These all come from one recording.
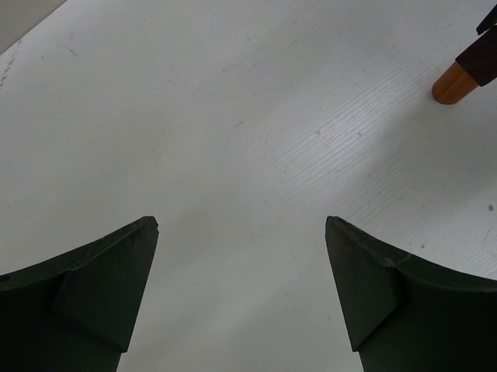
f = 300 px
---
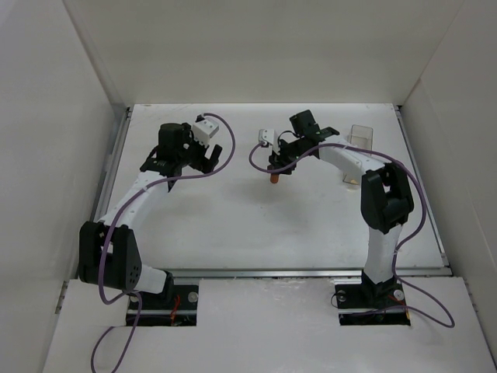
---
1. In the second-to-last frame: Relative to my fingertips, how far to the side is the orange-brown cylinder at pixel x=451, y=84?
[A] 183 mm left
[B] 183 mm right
B
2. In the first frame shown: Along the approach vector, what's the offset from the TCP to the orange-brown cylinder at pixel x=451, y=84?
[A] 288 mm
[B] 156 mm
B
